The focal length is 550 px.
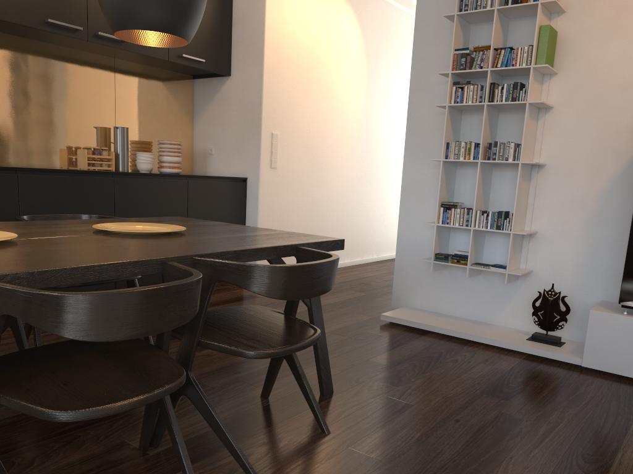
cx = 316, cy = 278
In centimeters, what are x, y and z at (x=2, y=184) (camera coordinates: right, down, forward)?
(-180, -53, 313)

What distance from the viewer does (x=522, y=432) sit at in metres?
2.12

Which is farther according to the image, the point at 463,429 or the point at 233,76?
the point at 233,76

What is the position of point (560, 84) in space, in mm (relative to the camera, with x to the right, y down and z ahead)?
(1395, -1104, 3118)

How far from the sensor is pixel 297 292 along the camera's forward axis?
1665 mm

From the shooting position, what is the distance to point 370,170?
5.95 metres

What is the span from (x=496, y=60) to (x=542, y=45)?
25 cm

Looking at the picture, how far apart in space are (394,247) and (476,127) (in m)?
3.27

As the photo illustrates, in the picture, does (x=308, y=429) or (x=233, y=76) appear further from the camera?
(x=233, y=76)

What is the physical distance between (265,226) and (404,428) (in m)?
2.95

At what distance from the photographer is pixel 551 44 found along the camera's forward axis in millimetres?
3021

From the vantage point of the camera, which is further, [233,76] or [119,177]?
[233,76]

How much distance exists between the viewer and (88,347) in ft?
5.20

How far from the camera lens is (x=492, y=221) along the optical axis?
325 cm

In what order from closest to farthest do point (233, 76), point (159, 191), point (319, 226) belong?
1. point (159, 191)
2. point (233, 76)
3. point (319, 226)

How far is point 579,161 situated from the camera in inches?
122

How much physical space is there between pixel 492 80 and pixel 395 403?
201 centimetres

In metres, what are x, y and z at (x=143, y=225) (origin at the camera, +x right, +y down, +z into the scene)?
(-0.73, -0.22, 2.31)

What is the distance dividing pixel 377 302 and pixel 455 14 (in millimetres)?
2045

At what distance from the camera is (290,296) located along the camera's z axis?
5.42 feet

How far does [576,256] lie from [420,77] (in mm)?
1530

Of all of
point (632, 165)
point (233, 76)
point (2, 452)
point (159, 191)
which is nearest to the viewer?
point (2, 452)

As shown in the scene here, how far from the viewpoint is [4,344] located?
110 inches
